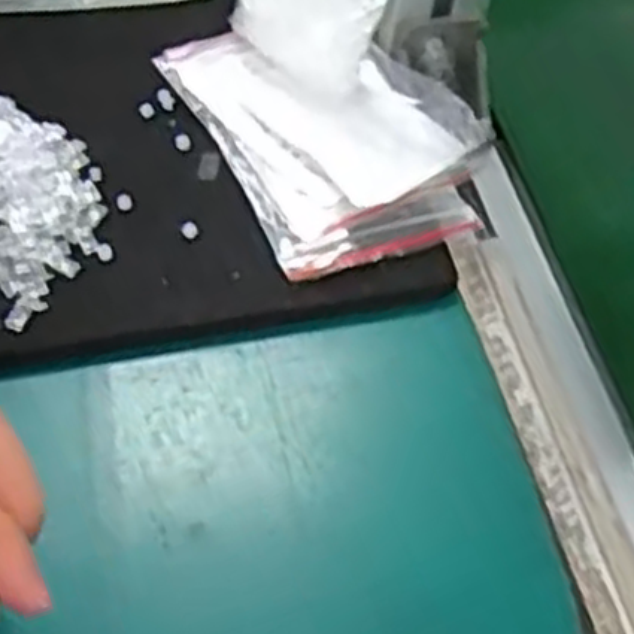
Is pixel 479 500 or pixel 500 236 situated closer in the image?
pixel 479 500

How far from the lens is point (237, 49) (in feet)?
1.476

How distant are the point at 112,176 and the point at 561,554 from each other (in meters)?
0.210

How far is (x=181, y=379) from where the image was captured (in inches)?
14.85

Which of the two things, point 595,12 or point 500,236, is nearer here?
point 500,236

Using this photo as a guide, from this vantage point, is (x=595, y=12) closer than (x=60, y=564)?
No

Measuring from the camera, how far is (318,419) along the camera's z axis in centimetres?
37.8

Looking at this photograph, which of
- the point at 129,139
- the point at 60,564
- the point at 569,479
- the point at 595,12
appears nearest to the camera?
the point at 60,564

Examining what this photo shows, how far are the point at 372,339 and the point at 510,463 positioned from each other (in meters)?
0.063

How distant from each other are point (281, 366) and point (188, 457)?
4.7 cm

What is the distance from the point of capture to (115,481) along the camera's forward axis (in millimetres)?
358

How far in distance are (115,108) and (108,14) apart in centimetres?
4.9

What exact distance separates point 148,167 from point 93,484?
0.421 ft

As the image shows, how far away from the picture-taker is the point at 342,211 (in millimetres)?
400

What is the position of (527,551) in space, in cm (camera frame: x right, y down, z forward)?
(6.7, 7.5, 36.5)

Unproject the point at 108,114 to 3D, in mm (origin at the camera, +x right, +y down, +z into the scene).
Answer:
(-84, -82, 429)

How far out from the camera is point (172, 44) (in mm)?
448

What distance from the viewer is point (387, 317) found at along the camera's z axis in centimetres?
39.8

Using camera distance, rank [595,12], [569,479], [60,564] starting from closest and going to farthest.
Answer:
[60,564] → [569,479] → [595,12]

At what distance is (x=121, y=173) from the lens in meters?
0.414

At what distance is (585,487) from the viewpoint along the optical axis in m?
0.379

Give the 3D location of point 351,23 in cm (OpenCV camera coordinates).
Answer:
(1.3, -11.5, 42.3)

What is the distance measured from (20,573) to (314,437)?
14.9 centimetres
